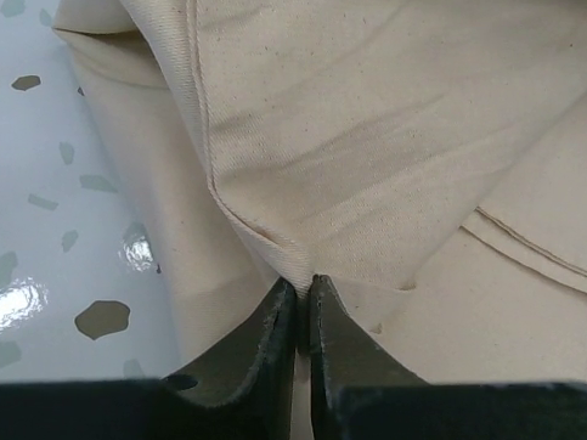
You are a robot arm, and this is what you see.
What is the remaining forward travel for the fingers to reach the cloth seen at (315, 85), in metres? 0.041 m.
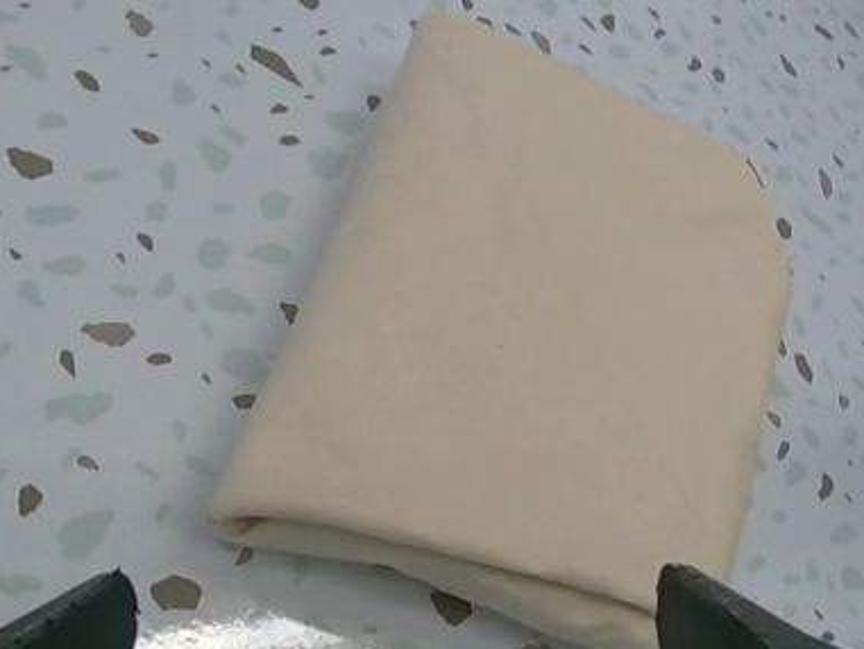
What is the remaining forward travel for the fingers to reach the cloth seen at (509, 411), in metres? 0.167 m.
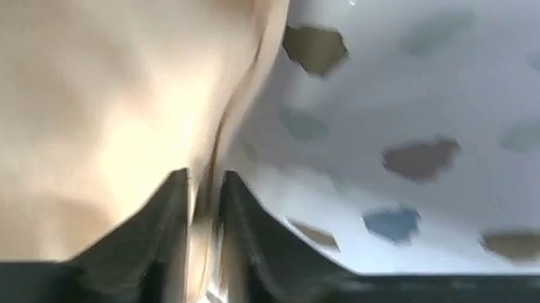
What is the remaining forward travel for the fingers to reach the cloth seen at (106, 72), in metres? 0.024 m.
